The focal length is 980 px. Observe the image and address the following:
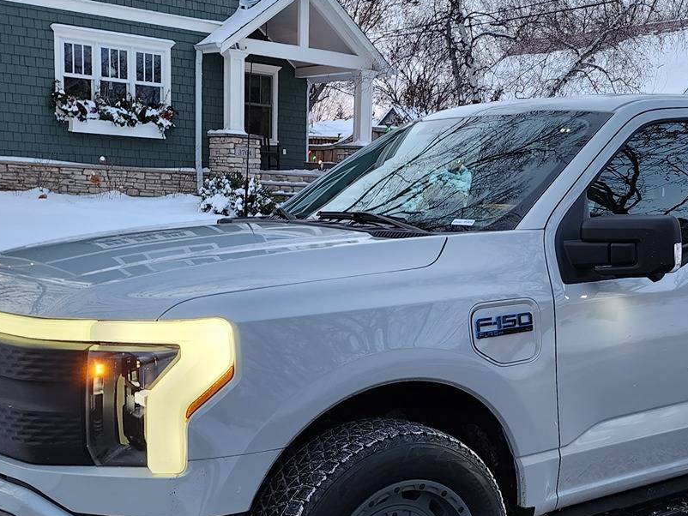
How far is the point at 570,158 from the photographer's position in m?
3.63

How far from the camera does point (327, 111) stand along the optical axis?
58.4 meters

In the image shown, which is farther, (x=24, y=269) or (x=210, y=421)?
(x=24, y=269)

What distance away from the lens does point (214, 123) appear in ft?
70.7

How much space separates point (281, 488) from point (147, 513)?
1.22ft

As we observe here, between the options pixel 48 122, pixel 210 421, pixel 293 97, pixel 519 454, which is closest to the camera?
pixel 210 421

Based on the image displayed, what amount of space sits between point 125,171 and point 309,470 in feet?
58.5

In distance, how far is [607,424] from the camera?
137 inches

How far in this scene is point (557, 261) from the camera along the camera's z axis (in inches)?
133

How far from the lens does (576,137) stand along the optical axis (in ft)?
12.3

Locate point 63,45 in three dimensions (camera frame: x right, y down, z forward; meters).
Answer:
(-5.20, -3.98, 19.86)

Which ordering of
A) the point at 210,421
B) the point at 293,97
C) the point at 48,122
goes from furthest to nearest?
1. the point at 293,97
2. the point at 48,122
3. the point at 210,421

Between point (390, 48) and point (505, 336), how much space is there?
2603 cm

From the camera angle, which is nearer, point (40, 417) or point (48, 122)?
point (40, 417)

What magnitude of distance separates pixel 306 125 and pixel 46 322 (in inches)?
846

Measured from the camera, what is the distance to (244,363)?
2767 millimetres

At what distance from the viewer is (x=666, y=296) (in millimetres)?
3579

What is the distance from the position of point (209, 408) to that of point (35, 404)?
0.55m

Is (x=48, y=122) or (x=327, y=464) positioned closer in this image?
(x=327, y=464)

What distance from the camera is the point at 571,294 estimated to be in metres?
3.36

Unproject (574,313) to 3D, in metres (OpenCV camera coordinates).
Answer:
(0.81, 0.19, 3.36)

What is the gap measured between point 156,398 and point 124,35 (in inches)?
736

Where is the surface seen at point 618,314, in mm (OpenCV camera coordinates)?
(994, 202, 3464)
